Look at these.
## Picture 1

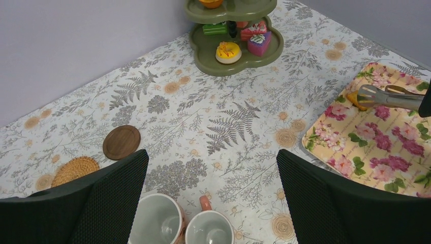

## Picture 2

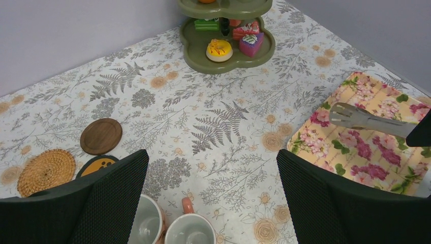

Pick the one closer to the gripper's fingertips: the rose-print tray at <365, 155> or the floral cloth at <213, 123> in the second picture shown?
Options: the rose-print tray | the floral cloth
the floral cloth
